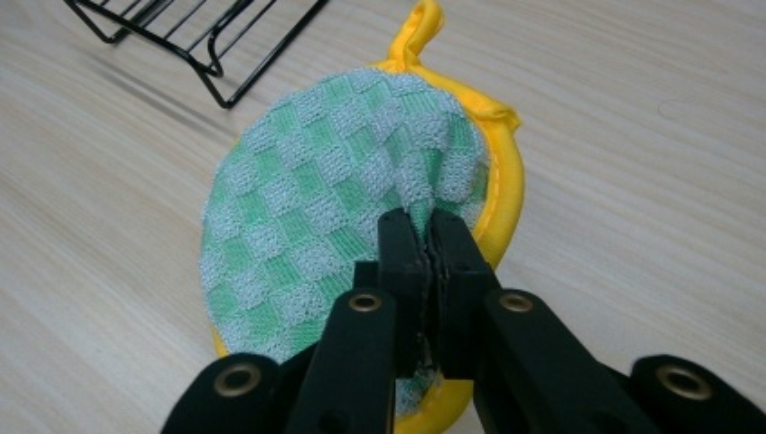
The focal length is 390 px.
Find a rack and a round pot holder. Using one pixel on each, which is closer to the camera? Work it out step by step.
Rack: at (174, 22), depth ≈ 27.1 cm
Round pot holder: at (387, 140), depth ≈ 12.2 cm
Depths: 12.2 < 27.1
Closer to the camera: round pot holder
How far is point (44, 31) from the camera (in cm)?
27.6
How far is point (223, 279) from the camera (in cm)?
14.6
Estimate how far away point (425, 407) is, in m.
0.097
